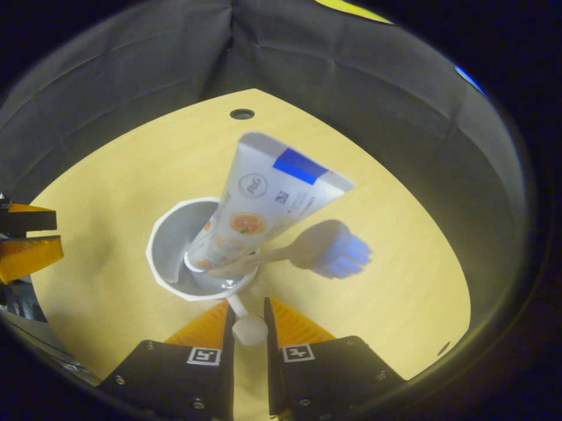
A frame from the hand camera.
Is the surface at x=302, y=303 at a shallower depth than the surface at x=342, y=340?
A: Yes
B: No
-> B: No
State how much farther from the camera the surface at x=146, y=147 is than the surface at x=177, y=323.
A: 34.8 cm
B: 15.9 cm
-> B: 15.9 cm
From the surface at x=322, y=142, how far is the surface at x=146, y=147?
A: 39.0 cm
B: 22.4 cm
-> A: 39.0 cm
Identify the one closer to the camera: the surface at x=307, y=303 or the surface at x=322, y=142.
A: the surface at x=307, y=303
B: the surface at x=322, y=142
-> A: the surface at x=307, y=303
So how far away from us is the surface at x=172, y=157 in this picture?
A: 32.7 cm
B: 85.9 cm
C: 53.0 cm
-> A: 32.7 cm
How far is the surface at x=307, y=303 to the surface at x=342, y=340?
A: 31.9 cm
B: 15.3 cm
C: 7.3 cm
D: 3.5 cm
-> B: 15.3 cm
